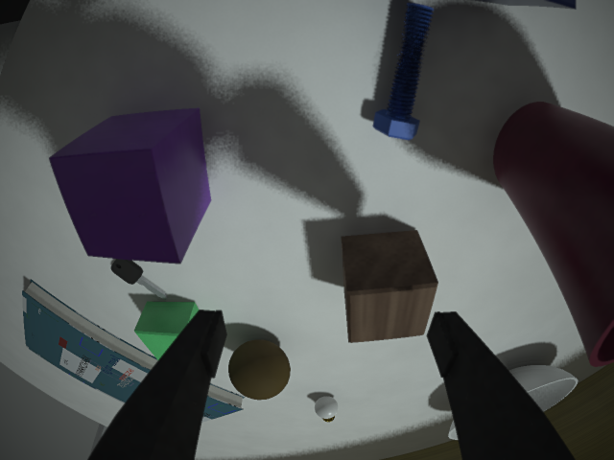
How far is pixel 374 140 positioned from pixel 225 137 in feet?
0.202

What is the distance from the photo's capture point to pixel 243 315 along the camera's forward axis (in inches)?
7.59

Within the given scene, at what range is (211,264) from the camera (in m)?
0.165

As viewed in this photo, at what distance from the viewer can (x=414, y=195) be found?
0.450ft

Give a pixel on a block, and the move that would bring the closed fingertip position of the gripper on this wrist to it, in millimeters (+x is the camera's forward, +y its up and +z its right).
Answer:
[387, 286], offset (17, 11, 25)

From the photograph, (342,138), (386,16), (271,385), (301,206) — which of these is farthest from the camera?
(271,385)

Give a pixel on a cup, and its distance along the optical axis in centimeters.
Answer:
[567,208], 6.9 centimeters

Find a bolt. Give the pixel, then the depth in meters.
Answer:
(406,77), 0.095 meters

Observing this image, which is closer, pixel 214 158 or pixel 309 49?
pixel 309 49

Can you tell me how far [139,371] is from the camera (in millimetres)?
231

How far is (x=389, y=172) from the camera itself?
0.428 ft

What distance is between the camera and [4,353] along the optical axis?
1.065 ft

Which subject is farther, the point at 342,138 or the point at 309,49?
the point at 342,138

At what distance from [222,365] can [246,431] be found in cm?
21.1

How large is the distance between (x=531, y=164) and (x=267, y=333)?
0.184 m

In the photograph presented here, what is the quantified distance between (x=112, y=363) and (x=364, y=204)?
262mm

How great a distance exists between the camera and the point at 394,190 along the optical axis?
136mm

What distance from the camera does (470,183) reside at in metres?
0.132

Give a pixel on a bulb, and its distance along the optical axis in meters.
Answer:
(326, 408), 0.253 meters

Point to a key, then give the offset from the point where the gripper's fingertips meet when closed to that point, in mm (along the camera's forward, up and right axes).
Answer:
(134, 275), offset (66, 5, -114)

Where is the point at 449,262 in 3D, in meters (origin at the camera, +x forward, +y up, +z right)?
(0.162, -0.018, 0.080)

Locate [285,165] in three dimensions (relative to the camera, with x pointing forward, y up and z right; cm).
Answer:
(13.0, 2.8, -0.9)

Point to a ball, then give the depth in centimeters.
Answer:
[259, 369], 17.7 centimeters
